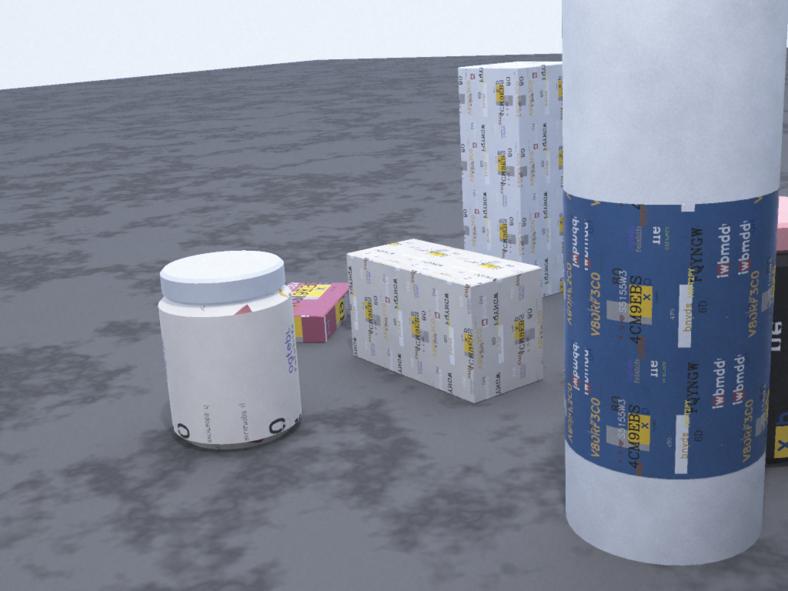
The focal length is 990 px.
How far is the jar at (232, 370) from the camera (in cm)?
58.3
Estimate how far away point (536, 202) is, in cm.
79.3
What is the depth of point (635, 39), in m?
0.37
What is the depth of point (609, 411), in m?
0.41
